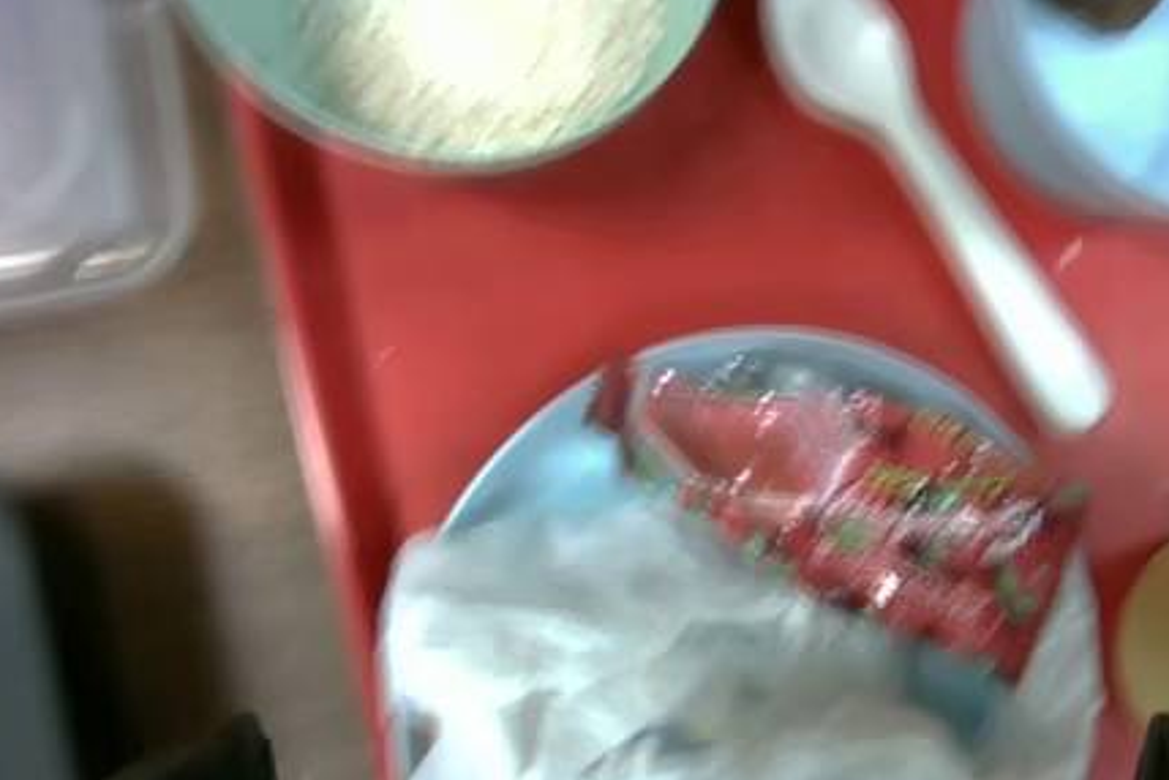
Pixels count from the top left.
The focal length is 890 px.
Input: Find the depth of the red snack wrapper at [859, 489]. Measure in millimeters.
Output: 233 millimeters
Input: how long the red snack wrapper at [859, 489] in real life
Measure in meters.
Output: 0.121 meters
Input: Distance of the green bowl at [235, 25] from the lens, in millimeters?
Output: 184 millimeters
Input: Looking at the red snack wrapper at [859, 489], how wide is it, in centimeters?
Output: 5.1 centimeters
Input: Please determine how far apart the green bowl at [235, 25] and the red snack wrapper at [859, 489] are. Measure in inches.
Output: 7.0 inches
